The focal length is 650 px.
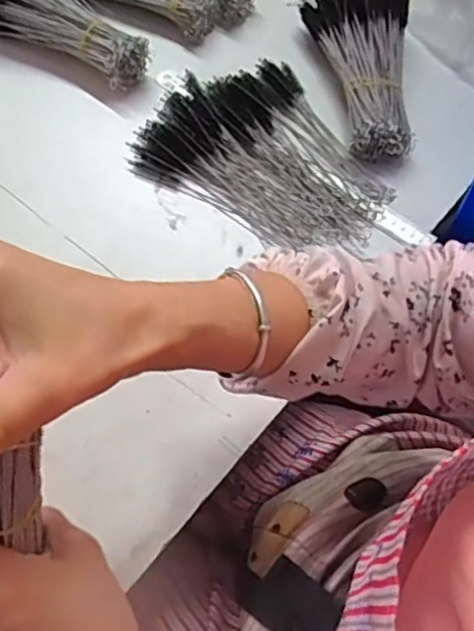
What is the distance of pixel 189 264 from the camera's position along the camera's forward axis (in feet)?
1.889

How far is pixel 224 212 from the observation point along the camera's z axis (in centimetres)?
59.1

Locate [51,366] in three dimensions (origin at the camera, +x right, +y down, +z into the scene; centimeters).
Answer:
(-6.9, 1.9, 24.5)

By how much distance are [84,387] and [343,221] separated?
0.380m

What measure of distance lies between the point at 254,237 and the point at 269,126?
122 mm

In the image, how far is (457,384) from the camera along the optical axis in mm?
361

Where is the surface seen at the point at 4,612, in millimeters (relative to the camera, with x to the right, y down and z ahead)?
(-91, 117, 260)

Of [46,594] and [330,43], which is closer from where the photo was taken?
[46,594]

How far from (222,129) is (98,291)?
1.217ft

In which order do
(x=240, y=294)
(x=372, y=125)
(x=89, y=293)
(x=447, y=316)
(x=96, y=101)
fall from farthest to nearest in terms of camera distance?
(x=96, y=101), (x=372, y=125), (x=447, y=316), (x=240, y=294), (x=89, y=293)

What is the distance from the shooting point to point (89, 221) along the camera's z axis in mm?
589

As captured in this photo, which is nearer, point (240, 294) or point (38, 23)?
point (240, 294)

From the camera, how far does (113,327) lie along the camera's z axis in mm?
267

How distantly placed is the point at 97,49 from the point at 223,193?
196 mm

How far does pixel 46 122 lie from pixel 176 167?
146 millimetres

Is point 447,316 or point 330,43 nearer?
point 447,316

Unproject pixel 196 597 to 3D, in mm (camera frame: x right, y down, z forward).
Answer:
(-31, 219, 509)

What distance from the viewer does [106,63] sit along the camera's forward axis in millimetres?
632

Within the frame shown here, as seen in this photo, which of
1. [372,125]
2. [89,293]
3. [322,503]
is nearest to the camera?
[89,293]

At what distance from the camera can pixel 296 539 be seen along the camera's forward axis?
47.3cm

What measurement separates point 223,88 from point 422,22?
0.248 meters

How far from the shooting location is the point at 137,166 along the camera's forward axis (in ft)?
2.006

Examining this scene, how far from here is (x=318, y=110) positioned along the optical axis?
2.084ft
